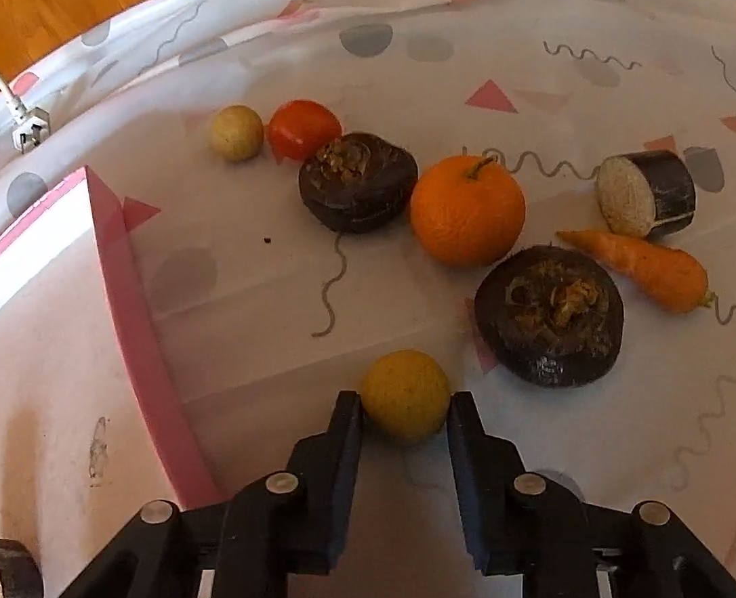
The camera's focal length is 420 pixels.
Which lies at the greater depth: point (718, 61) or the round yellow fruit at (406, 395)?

point (718, 61)

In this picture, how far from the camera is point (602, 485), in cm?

10.5

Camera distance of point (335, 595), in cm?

10.1

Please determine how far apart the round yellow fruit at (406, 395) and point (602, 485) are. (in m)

0.070

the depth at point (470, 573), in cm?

9.9

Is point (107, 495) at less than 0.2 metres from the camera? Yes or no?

yes

